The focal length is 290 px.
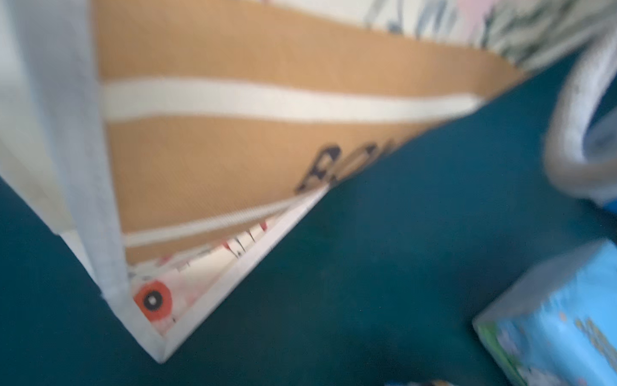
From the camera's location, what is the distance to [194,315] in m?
0.163

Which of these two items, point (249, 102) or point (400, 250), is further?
point (400, 250)

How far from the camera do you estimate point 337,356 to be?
7.14 inches

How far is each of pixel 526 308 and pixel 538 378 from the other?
0.122 ft

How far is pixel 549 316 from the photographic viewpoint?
0.176 m

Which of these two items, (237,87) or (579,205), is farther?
(579,205)

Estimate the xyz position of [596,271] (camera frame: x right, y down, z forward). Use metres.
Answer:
(0.177, 0.047, 0.200)

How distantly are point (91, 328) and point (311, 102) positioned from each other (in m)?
0.173

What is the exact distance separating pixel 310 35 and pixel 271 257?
0.156m

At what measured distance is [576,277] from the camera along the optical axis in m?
0.196

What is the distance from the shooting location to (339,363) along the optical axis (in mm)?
180

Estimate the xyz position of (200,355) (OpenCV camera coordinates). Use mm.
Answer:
(-65, 92, 157)

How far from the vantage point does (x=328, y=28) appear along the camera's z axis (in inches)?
2.78

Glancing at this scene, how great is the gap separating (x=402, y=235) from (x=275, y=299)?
0.118 meters

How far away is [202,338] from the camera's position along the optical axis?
162mm

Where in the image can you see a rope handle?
(567, 129)

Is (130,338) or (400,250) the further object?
(400,250)

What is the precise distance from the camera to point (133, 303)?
0.504 ft
